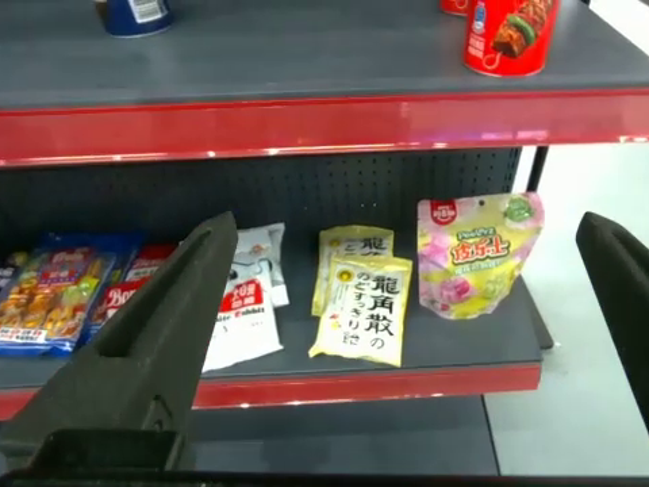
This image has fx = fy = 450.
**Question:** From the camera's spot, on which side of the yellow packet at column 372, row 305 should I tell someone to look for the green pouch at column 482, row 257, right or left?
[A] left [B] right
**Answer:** [B] right

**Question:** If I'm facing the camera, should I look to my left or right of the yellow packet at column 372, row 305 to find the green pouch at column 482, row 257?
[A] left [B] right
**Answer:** [A] left

